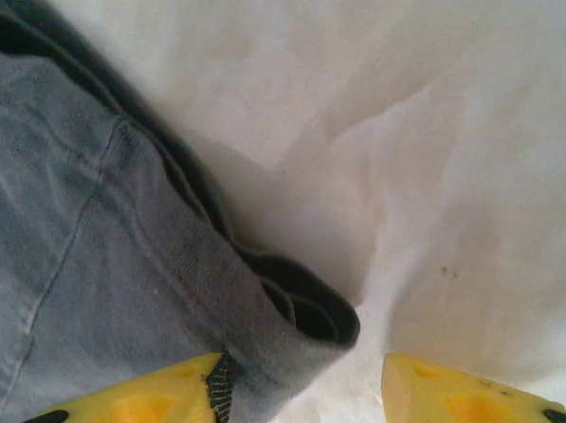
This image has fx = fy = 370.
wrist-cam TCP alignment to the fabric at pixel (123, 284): 5.6 cm left, 0.8 cm up
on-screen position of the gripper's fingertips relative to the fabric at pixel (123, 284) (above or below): below
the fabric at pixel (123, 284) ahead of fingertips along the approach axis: 2.7 cm
